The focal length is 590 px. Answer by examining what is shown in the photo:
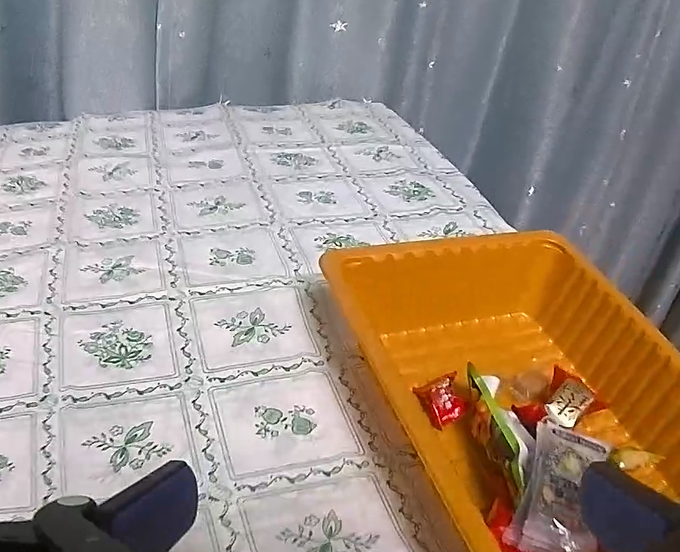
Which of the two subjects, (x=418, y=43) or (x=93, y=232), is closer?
(x=93, y=232)

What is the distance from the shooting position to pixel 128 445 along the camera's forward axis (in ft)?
1.081

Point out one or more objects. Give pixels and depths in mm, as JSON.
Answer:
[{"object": "floral tablecloth-covered table", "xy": [11, 330], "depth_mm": 387}]

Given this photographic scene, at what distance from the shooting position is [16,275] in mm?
436

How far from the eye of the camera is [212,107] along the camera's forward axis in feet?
2.507

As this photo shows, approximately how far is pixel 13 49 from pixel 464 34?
27.65 inches

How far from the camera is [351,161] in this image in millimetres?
665

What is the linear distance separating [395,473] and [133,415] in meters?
0.167

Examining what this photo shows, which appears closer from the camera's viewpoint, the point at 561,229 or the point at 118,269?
the point at 118,269

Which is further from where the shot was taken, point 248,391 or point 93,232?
point 93,232

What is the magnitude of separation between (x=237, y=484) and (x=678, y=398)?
0.955 ft

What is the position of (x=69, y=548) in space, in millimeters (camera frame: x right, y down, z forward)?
(-42, 40, 76)

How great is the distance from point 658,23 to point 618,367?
0.964m

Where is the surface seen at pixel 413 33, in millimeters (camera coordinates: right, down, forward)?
(111, -389, 878)

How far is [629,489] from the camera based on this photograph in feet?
0.345

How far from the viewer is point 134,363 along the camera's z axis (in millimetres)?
383

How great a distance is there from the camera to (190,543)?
284 millimetres

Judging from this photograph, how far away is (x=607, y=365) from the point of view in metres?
0.402
